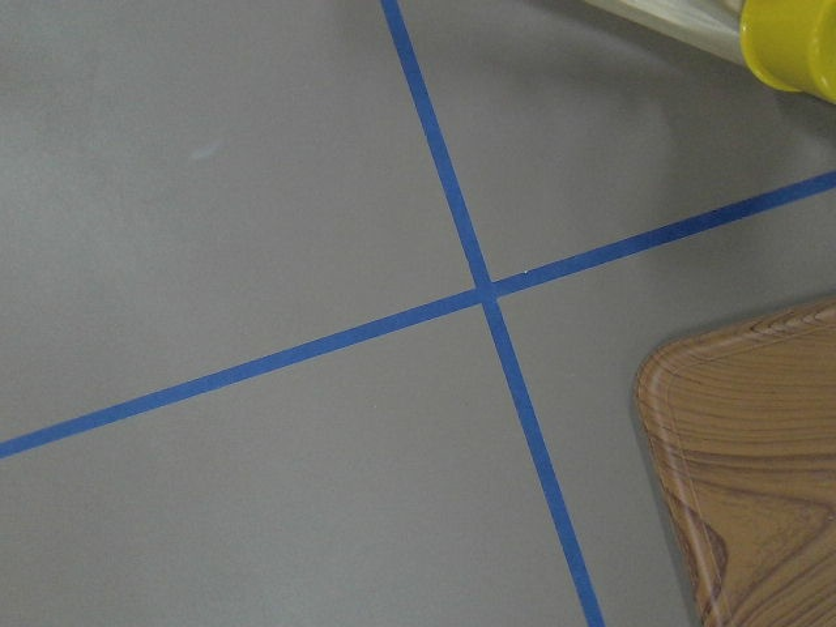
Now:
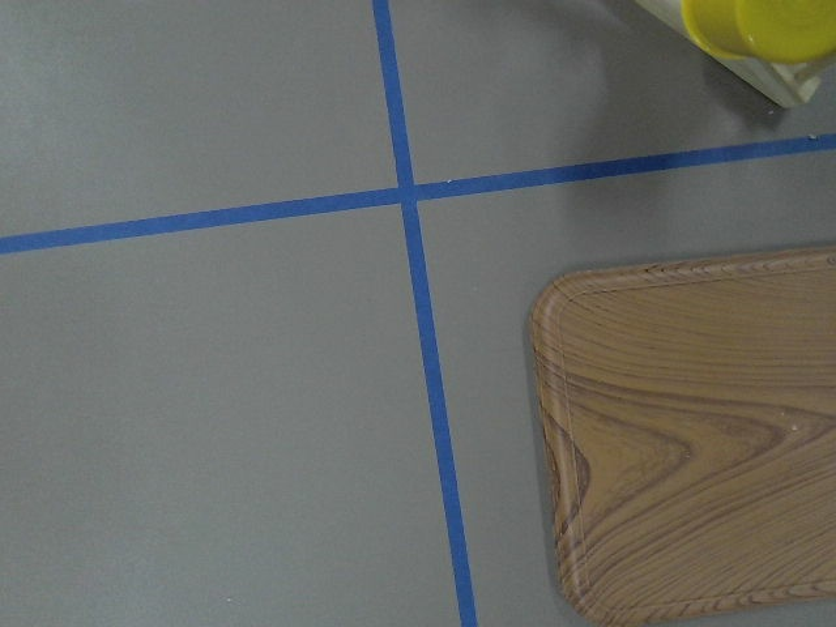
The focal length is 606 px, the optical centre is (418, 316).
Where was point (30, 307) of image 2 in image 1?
[158, 463]
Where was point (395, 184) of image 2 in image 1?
[472, 286]
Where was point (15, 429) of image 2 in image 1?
[165, 576]
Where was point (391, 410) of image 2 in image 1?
[508, 510]
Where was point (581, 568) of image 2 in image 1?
out of view
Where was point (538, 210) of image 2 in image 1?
[624, 284]
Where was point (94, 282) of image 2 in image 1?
[209, 431]
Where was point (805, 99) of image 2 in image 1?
out of view
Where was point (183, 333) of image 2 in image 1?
[297, 465]
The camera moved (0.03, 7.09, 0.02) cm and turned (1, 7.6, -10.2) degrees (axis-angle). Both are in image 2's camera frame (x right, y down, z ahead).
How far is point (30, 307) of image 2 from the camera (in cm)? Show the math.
Match in image 1: (158, 463)
Lens distortion: small
Without the rotation = (158, 463) rotated by (-1, -7.6, 10.2) degrees = (30, 426)
Shift in y = 426 − 307 = 119 px
Pixels from centre = 426 − 316 = 110 px
Depth = (focal length × move down − pixels from centre × move ahead) / shift = (606 × 7.09 − 110 × 0.02) / 119 = (4296.54 − 2.2) / 119 = 4294.34 / 119 = 36.1 cm
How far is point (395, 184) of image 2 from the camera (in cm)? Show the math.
Match in image 1: (472, 286)
Lens distortion: small
Without the rotation = (472, 286) rotated by (-1, -7.6, 10.2) degrees = (395, 300)
Shift in y = 300 − 184 = 116 px
Pixels from centre = 300 − 316 = -16 px
Depth = (focal length × move down − pixels from centre × move ahead) / shift = (606 × 7.09 − (-16) × 0.02) / 116 = (4296.54 − (-0.32)) / 116 = 4296.86 / 116 = 37.0 cm
